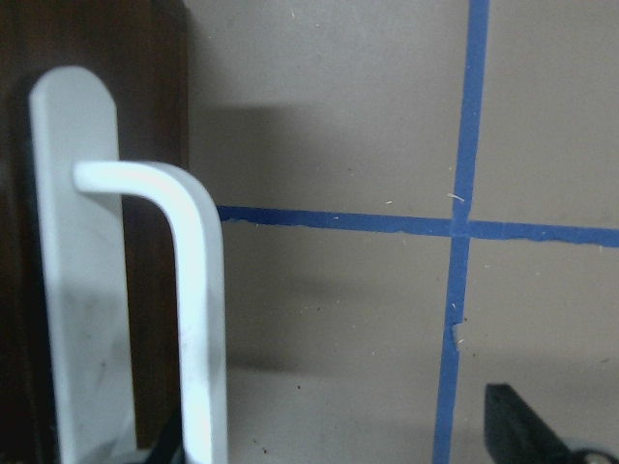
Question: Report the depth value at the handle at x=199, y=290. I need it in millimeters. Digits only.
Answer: 112

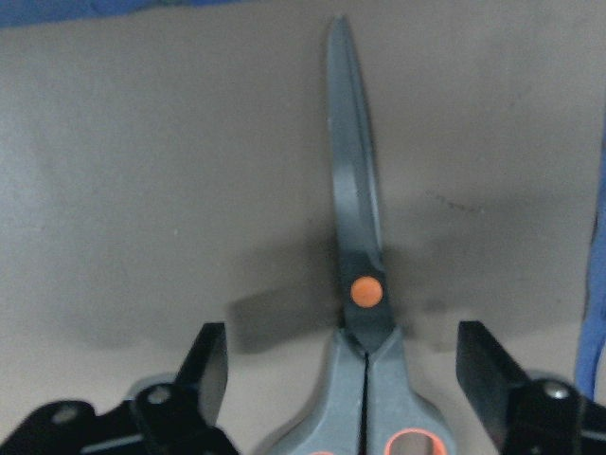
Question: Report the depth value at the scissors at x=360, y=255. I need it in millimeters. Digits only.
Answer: 144

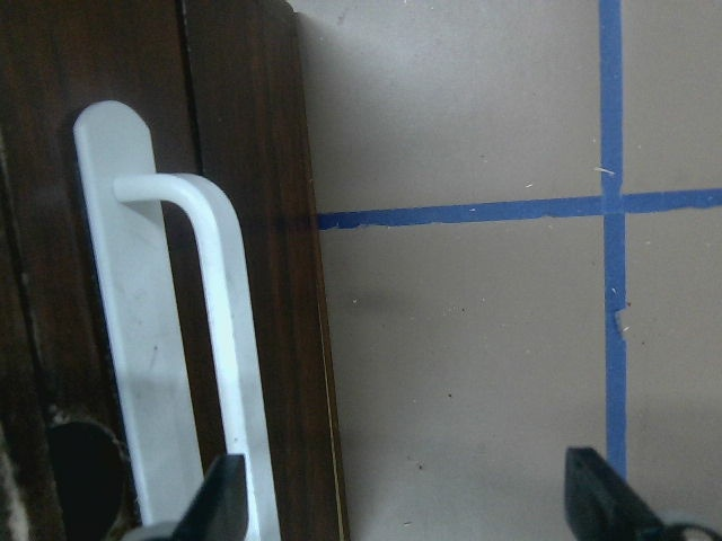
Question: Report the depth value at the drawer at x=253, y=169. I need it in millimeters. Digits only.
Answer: 232

